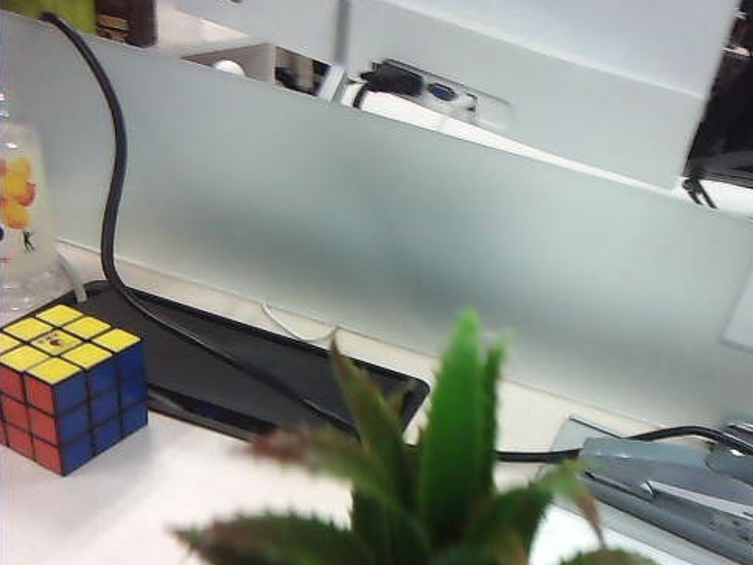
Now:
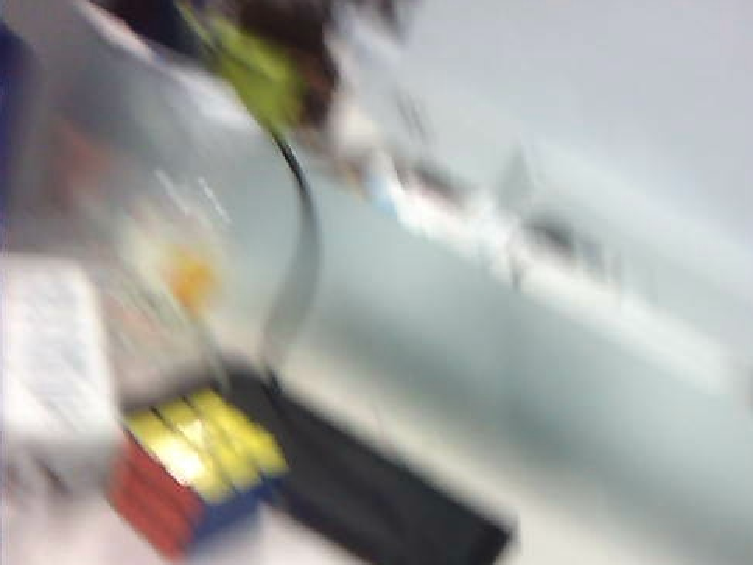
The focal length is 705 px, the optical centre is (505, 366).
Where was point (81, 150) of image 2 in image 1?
out of view
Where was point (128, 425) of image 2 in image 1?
out of view
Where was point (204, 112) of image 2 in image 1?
out of view
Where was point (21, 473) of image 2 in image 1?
out of view
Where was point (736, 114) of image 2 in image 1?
out of view
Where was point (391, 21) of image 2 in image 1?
out of view
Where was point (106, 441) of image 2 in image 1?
out of view
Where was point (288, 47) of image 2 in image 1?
out of view
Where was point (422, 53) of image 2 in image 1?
out of view
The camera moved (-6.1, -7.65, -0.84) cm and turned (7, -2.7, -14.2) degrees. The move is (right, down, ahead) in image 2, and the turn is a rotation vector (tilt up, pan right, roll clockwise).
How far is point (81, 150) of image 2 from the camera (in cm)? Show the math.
In image 1: out of view, so can't triangulate
Estimated depth ≈ 59.1 cm
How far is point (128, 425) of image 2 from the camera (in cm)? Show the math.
In image 1: out of view, so can't triangulate
Estimated depth ≈ 39.2 cm
